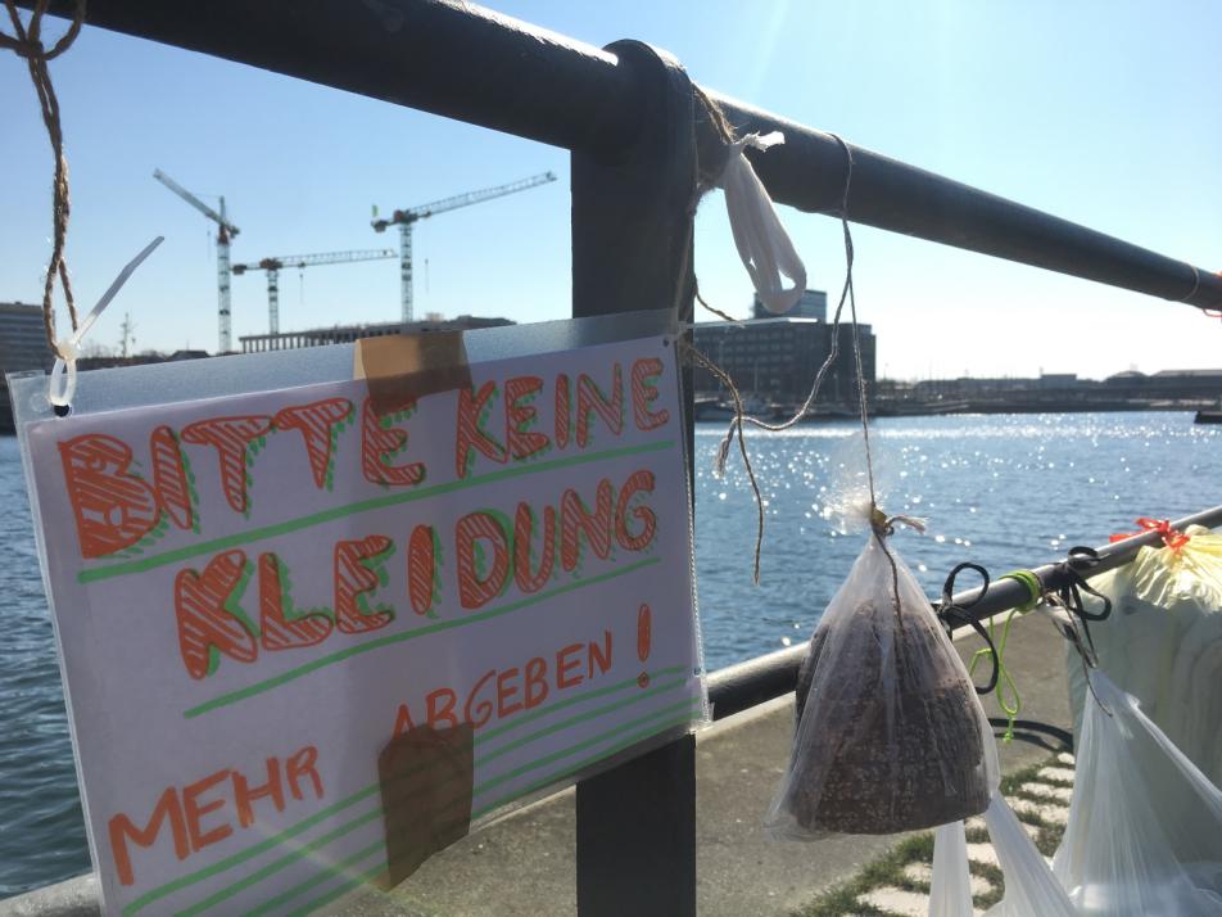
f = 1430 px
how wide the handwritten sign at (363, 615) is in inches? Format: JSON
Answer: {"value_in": 11.6}
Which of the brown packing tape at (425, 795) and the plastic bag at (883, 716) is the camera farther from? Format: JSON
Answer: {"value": "plastic bag"}
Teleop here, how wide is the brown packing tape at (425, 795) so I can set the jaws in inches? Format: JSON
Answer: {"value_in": 1.7}
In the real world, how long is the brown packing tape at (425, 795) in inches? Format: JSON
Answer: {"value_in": 3.0}
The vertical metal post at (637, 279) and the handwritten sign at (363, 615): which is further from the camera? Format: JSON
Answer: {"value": "vertical metal post"}
